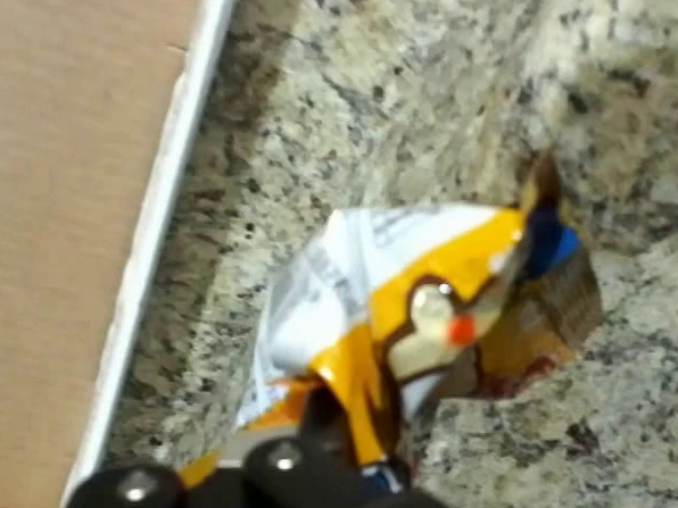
Seen from the camera, of the packet at [426, 299] and the point at [59, 203] the further one is the point at [59, 203].
The distance from the camera to the point at [524, 148] comes out to 22cm.
The picture puts the point at [385, 444] at a depth of 13cm.
The distance separating the packet at [426, 299] and the point at [473, 130] is roughly 10cm.
The depth at the point at [473, 130] is 23cm.
Relative to the camera, the point at [629, 274] sits at a depth of 24cm.
The direct distance between the point at [629, 274] and the point at [395, 400] works out to 13cm.
Measured from the camera, the farther of the point at [395, 400] and the point at [518, 108] is the point at [518, 108].
